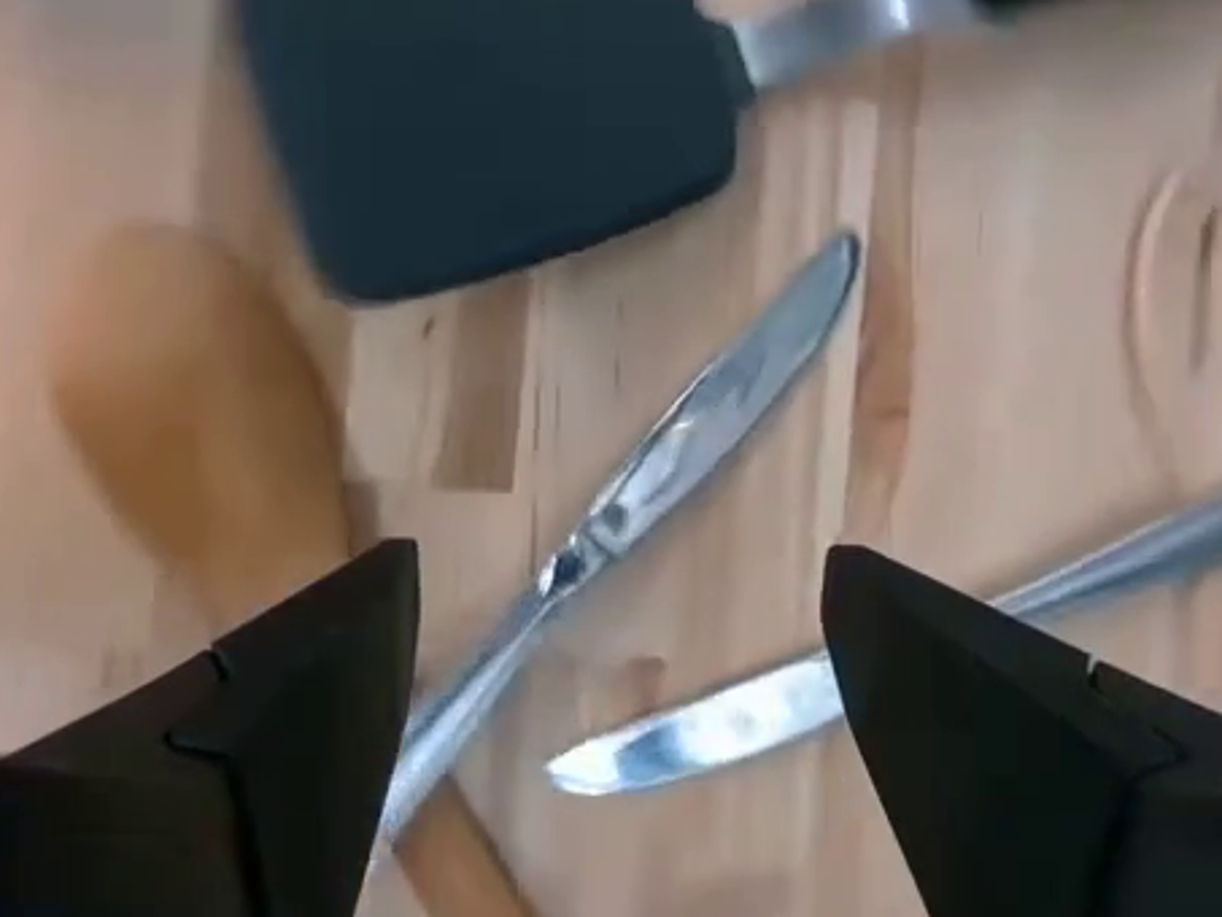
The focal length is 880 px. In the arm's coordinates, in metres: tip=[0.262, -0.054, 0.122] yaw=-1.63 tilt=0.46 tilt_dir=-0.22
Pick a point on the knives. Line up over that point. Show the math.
Knives: pixel (683, 454)
Where the gripper would land: (551, 566)
Error right in the image ≈ 0.037 m
Error up in the image ≈ 0.030 m
Image right, in the arm's axes = (cos(yaw), sin(yaw)) = (cos(-1.63), sin(-1.63)) = (-0.059, -0.998)
Image up, in the arm's axes = (-sin(yaw), cos(yaw)) = (0.998, -0.059)
Move = error right × image right + error up × image up = 0.037 × (-0.059, -0.998) + 0.030 × (0.998, -0.059) = (0.028, -0.039) m
Goal = tip + move = (0.262, -0.054) + (0.028, -0.039) = (0.290, -0.093) m
Distance to move = √(0.028² + (-0.039)²) = 0.048 m
Lined up already (within 0.02 m)? 0.048 ≥ 0.02, so no
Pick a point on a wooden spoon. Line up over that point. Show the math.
Wooden spoon: pixel (195, 413)
Where the gripper would land: (551, 566)
Error right in the image ≈ -0.097 m
Error up in the image ≈ 0.041 m
Image right, in the arm's axes = (cos(yaw), sin(yaw)) = (cos(-1.63), sin(-1.63)) = (-0.059, -0.998)
Image up, in the arm's axes = (-sin(yaw), cos(yaw)) = (0.998, -0.059)
Move = error right × image right + error up × image up = -0.097 × (-0.059, -0.998) + 0.041 × (0.998, -0.059) = (0.047, 0.094) m
Goal = tip + move = (0.262, -0.054) + (0.047, 0.094) = (0.309, 0.040) m
Distance to move = √(0.047² + 0.094²) = 0.105 m
Lined up already (within 0.02 m)? 0.105 ≥ 0.02, so no
